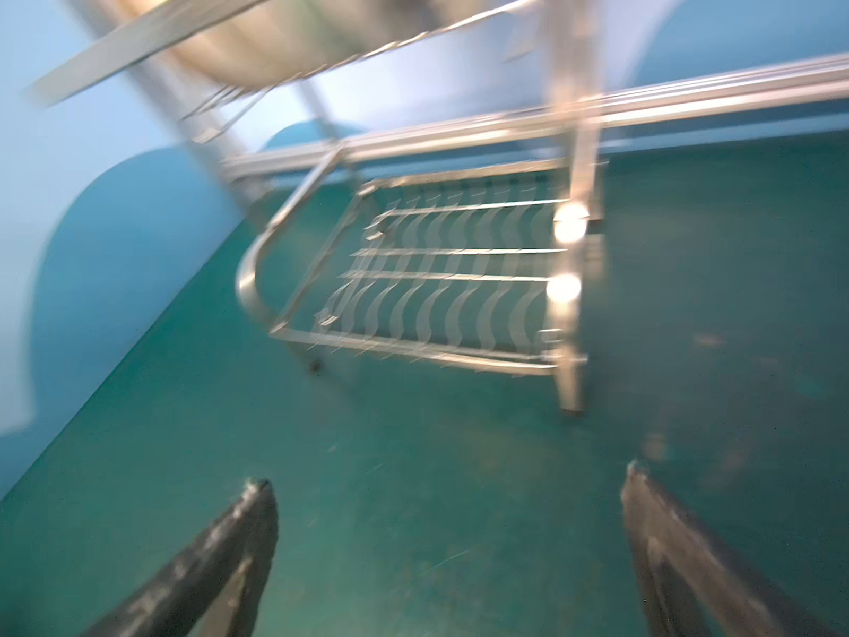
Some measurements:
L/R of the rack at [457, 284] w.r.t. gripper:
Right
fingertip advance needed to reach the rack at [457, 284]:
14 in
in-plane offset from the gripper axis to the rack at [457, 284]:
1 in to the right / 4 in down
